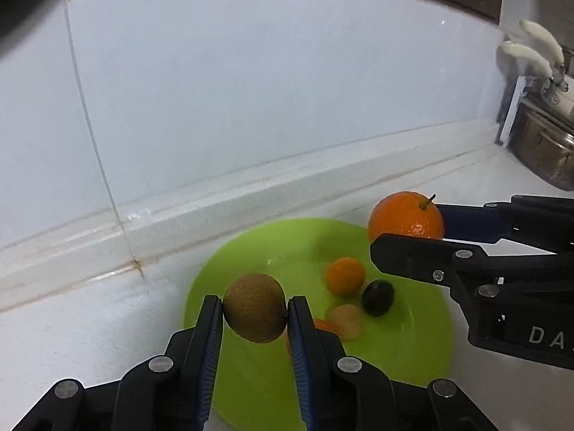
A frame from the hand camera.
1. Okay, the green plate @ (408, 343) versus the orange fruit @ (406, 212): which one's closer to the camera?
The orange fruit
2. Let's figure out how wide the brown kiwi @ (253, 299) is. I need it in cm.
Approx. 2.3 cm
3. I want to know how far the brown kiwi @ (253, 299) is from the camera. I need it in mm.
Approx. 108 mm
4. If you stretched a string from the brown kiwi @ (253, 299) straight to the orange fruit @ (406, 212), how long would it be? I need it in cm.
Approx. 8.5 cm
